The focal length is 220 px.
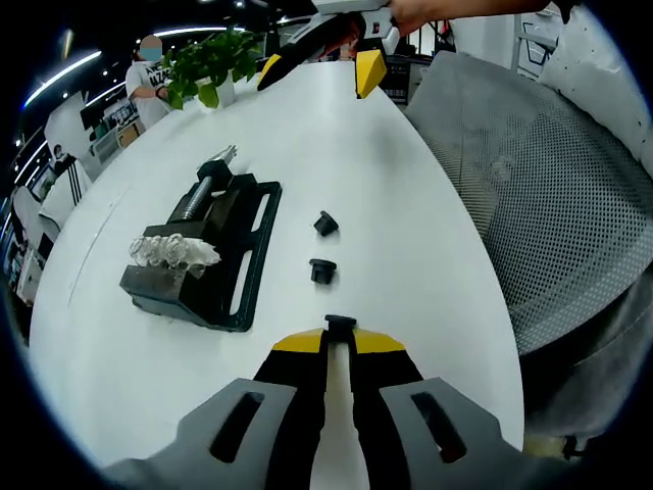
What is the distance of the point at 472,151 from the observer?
204 mm

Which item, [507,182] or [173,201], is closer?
[507,182]

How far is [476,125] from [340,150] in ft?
0.61

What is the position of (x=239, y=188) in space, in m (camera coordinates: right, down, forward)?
(-0.091, -0.047, 0.188)

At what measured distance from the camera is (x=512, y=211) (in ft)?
0.49

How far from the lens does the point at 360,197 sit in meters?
0.21

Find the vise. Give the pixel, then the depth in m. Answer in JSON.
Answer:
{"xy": [233, 219], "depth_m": 0.170}

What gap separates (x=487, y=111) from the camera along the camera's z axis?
0.586 feet

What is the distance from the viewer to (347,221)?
189mm

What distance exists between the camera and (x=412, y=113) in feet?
1.06

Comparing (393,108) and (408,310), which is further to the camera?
(393,108)

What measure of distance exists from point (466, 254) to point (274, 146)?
0.29 meters

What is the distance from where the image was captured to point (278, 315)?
137 millimetres

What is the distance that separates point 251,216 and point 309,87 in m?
0.63

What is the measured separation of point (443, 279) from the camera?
14.6 centimetres

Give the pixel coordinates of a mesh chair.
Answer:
(531,175)

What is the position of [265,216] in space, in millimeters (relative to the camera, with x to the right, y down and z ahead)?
(-63, -19, 190)

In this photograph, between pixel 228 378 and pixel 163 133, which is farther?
pixel 163 133

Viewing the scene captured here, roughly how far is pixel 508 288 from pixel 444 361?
9.3 centimetres

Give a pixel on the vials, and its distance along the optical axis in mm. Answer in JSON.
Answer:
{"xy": [322, 272], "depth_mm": 147}
